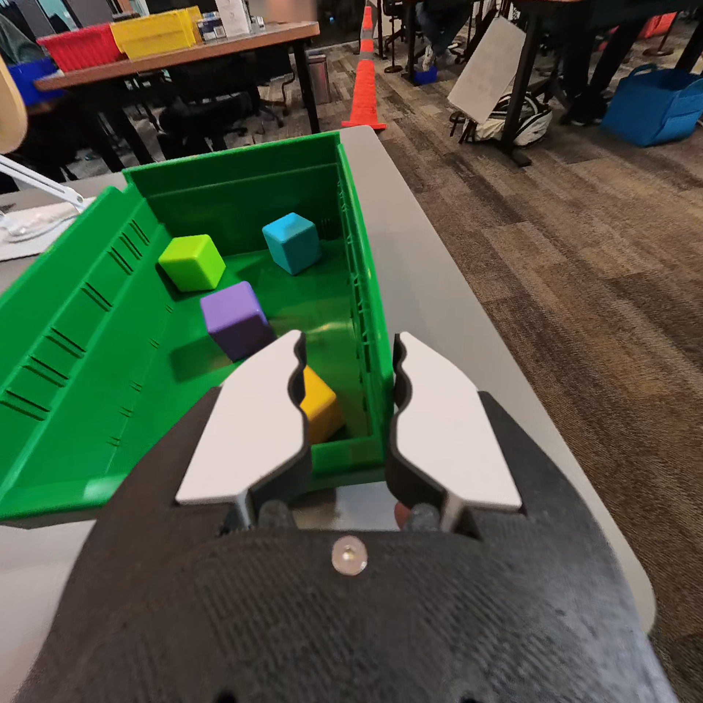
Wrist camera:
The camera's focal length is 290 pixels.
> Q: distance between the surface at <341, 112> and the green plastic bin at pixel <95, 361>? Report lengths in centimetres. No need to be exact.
approx 384cm
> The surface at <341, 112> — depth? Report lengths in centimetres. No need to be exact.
It's roughly 310cm from the lens.
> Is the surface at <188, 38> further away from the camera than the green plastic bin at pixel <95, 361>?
yes
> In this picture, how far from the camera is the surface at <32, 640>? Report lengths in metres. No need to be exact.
That's 0.15m.
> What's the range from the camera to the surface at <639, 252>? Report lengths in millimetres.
Depth: 1269mm.
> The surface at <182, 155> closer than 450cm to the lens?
yes
